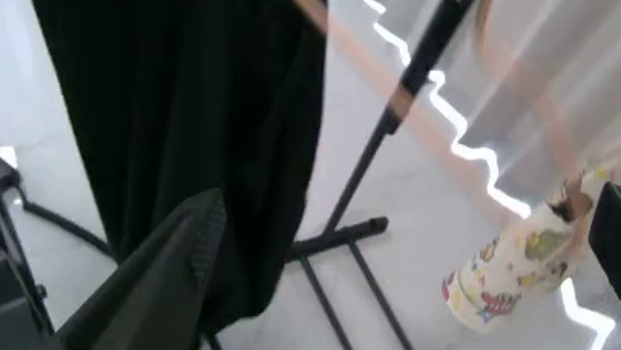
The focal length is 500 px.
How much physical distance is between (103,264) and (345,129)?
2.366 feet

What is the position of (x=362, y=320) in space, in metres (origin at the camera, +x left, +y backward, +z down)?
(-0.124, -1.151, 0.347)

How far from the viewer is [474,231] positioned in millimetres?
1315

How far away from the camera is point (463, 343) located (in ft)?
3.784

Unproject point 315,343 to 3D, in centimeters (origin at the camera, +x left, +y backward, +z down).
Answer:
(-1.1, -110.4, 38.3)

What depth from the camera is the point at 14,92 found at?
4.179 ft

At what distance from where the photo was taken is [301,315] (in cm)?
113.3

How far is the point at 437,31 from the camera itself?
0.743m

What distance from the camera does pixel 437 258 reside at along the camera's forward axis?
49.72 inches

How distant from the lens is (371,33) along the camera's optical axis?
164.1 cm

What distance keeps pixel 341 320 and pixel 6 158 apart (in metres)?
0.831

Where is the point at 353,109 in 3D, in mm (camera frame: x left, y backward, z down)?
(-130, -1484, -192)

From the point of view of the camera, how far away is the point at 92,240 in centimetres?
111.5

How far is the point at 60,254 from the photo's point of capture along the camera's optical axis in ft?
3.564
